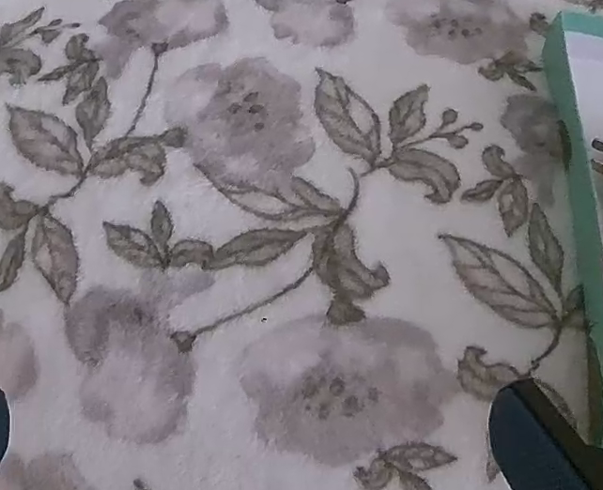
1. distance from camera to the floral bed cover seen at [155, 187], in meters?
0.240 meters
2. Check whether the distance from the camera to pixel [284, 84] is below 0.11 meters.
nope
